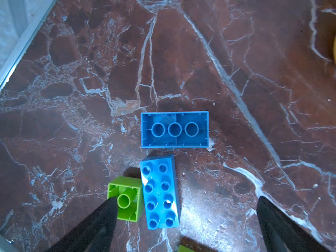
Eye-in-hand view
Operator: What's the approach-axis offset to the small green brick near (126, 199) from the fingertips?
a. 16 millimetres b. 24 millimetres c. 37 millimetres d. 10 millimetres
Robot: c
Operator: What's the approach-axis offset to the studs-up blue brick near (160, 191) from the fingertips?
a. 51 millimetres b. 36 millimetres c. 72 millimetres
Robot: b
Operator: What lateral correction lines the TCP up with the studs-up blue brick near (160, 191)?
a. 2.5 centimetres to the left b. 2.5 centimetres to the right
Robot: a
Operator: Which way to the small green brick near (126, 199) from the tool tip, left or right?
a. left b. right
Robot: a
